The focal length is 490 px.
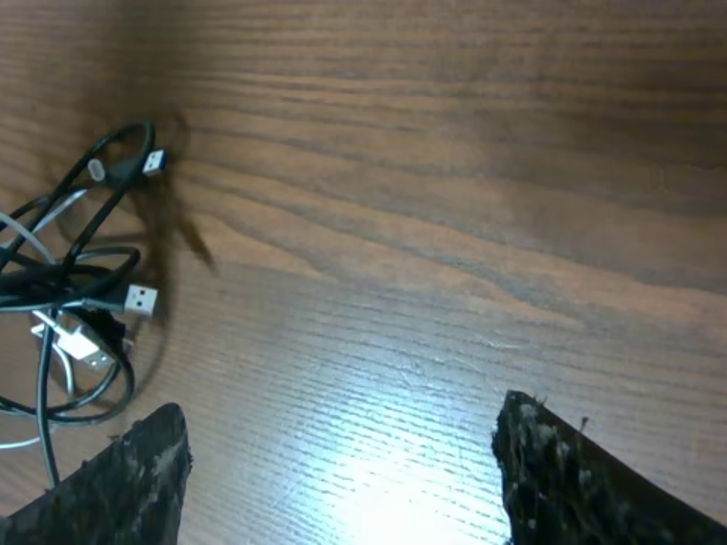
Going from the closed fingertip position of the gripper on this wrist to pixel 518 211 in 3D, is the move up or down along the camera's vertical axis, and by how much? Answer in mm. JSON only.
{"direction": "up", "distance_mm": 58}

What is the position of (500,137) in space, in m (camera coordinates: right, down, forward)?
(0.054, -0.053, 0.196)

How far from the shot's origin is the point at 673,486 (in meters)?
0.179

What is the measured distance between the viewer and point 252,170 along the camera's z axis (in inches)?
9.30

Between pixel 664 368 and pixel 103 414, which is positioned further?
pixel 103 414

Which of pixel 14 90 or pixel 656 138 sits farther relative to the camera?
pixel 14 90

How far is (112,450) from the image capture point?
72 mm

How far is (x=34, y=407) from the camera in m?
0.279

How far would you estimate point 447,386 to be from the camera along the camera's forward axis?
0.675ft

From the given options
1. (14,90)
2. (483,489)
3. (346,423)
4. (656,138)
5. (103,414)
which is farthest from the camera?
(14,90)

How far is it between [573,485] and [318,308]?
0.165 metres

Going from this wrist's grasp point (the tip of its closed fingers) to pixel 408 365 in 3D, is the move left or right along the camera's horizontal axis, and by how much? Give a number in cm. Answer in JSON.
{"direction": "right", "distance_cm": 2.5}

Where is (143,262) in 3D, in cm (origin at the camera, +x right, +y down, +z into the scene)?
(-12.1, -0.5, 26.1)

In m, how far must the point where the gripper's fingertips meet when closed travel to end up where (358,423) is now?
0.130

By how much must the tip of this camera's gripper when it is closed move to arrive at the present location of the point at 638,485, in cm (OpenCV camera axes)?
(4.1, -0.8, -3.1)

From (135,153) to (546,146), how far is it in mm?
207

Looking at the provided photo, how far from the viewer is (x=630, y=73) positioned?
0.593 ft

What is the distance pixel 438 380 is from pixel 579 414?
5.4 centimetres

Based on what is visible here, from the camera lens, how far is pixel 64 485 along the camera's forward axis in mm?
62

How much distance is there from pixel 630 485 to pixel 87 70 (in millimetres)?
321

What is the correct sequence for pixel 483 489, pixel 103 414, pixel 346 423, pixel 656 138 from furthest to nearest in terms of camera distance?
pixel 103 414 > pixel 346 423 > pixel 483 489 > pixel 656 138

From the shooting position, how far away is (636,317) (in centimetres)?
18.2

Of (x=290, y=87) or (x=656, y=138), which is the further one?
(x=290, y=87)

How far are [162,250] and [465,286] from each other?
6.27 inches

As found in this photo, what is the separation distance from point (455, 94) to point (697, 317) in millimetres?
120

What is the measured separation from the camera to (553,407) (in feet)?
0.631

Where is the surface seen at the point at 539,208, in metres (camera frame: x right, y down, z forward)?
(0.067, -0.025, 0.192)
